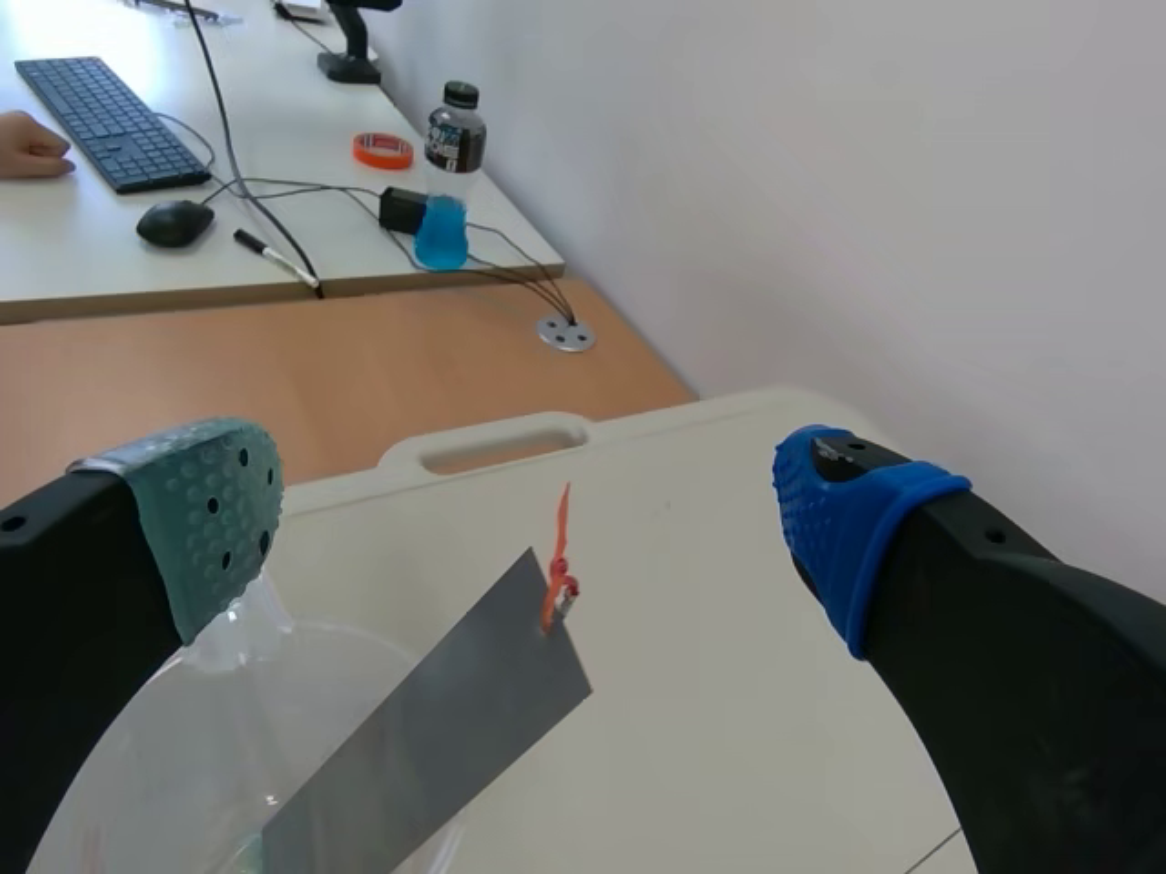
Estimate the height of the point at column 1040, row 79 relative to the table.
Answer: 20.9 cm.
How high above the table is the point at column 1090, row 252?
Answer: 13.0 cm.
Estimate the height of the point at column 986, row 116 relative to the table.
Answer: 17.4 cm.
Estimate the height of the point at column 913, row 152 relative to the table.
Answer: 12.6 cm.
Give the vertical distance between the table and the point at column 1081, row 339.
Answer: 7.8 cm.
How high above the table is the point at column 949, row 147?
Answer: 14.3 cm.
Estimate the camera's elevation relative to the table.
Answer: 27.7 cm.
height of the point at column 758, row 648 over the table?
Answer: 0.0 cm.
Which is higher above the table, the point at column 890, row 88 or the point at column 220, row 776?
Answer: The point at column 890, row 88.
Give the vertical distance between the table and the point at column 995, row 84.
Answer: 19.5 cm.
